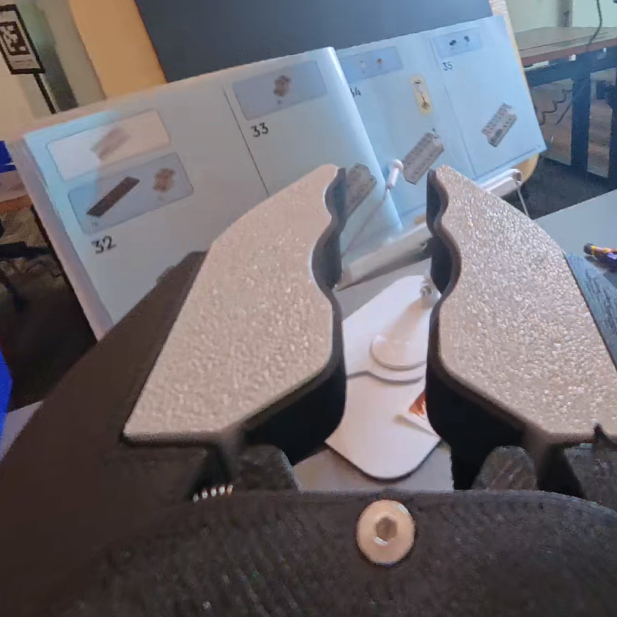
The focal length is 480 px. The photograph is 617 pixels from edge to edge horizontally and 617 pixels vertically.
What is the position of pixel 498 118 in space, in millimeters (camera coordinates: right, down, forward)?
(159, -160, 359)

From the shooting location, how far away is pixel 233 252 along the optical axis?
0.321 feet

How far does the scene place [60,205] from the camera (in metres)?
0.243

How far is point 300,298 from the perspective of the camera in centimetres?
8.7

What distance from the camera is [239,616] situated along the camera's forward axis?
0.174 ft

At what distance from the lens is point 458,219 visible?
9.8cm

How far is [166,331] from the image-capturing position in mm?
85

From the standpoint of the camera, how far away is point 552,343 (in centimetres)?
7.3

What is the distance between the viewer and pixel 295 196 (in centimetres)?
11.0

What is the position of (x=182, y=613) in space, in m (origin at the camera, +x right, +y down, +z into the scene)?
(-0.011, 0.027, 0.054)

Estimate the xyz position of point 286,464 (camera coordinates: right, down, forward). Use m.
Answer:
(-0.002, 0.018, 0.066)

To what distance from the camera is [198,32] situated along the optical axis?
0.256 meters
